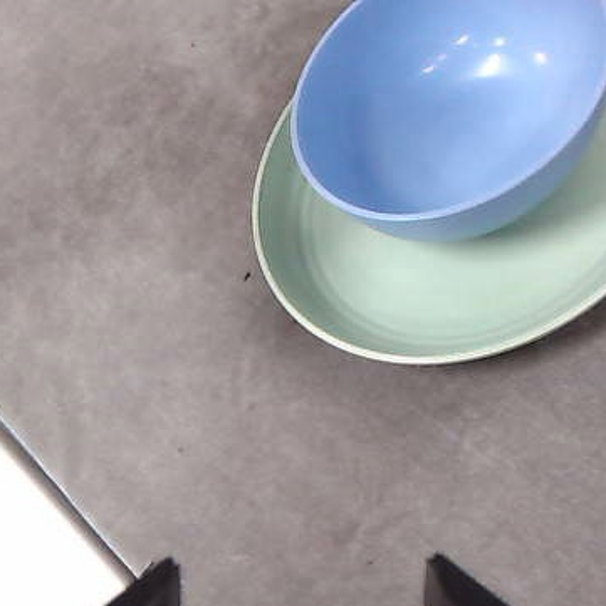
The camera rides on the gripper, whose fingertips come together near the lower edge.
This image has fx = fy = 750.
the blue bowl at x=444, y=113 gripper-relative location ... right 0.071m / up 0.069m / forward 0.293m
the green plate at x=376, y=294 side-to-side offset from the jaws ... right 0.037m
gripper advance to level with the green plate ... 0.252m
